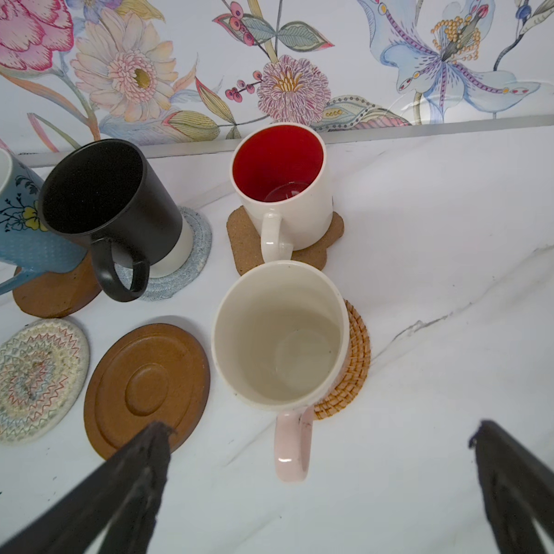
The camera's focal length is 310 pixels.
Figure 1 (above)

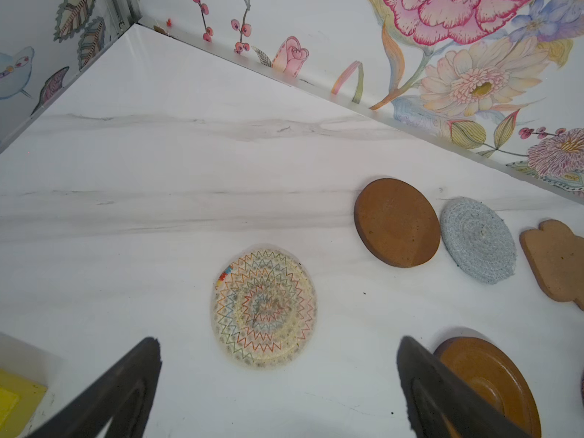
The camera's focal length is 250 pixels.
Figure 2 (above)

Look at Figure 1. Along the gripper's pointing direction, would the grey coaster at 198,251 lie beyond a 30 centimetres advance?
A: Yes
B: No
B
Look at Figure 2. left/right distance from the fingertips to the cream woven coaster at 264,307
Left 1.4 centimetres.
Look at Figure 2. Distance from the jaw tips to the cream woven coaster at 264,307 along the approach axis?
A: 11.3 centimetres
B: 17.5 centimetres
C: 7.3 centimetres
A
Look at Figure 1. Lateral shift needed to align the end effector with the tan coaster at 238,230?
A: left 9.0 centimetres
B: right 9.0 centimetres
A
